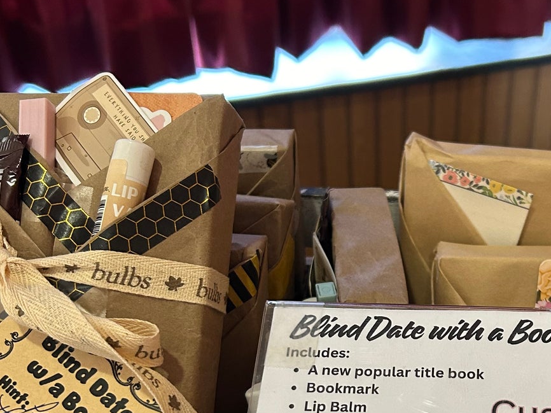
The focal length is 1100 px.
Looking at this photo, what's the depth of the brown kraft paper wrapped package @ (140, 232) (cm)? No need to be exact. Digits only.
60
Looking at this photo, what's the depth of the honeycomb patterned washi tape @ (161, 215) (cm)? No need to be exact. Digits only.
60
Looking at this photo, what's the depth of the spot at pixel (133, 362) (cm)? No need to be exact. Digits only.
59
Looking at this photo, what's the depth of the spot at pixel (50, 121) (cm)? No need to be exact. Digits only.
64
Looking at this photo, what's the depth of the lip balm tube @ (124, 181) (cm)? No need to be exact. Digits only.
60
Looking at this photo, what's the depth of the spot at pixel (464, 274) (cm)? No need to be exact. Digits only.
70
